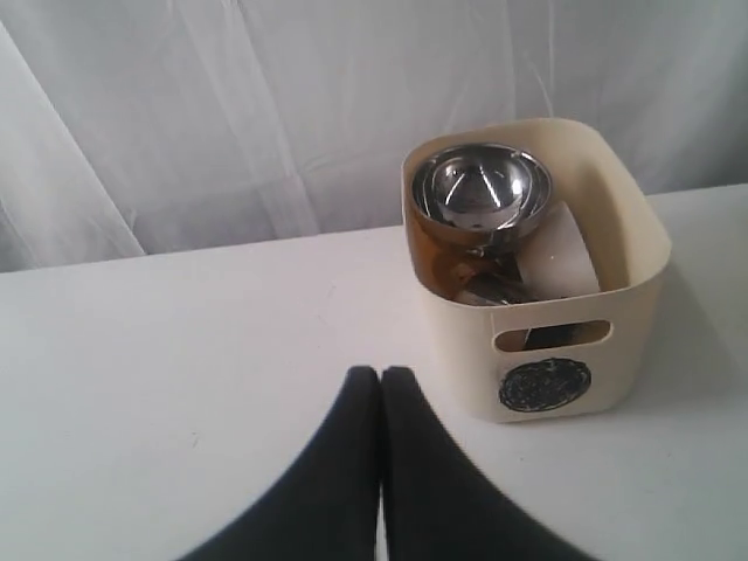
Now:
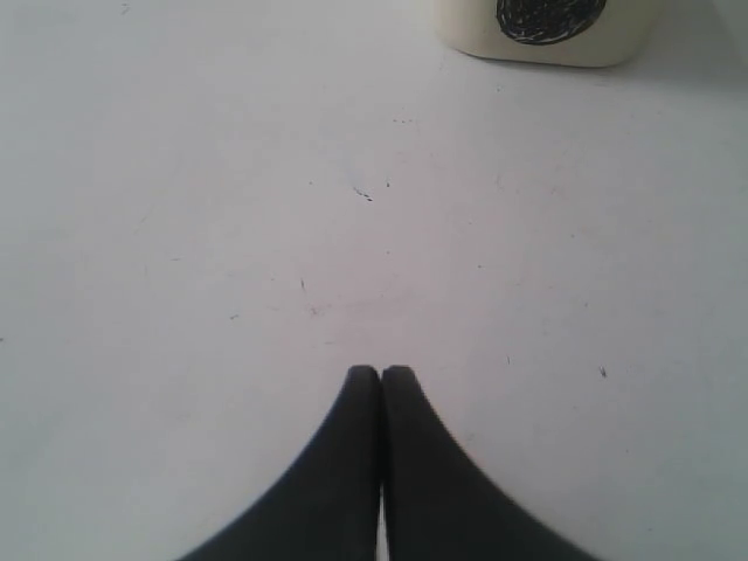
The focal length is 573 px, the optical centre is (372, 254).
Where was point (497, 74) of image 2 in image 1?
[516, 437]
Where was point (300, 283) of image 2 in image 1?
out of view
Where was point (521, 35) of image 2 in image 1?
[527, 408]
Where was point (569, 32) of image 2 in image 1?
[568, 399]
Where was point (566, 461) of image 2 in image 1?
out of view
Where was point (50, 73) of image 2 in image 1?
[149, 538]
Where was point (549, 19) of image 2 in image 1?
[547, 396]
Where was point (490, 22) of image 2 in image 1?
[498, 406]
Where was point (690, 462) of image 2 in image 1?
out of view
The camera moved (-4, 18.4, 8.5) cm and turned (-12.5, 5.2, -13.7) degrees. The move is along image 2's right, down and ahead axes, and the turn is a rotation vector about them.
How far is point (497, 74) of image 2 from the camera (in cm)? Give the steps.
In image 1: (516, 437)
Lens distortion: small
With the camera's turn undone = (516, 437) rotated by (12.5, -5.2, 13.7) degrees = (427, 326)
Disparity in y = 326 - 74 = 252 px
Pixels from centre = 326 - 254 = 72 px
Depth = (focal length * move down - pixels from centre * move ahead) / disparity = (573 * 18.4 - 72 * 8.5) / 252 = (10543.2 - 612) / 252 = 9931.2 / 252 = 39.4 cm
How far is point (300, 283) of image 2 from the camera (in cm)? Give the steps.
In image 1: out of view, so can't triangulate
Estimated depth: about 27.0 cm
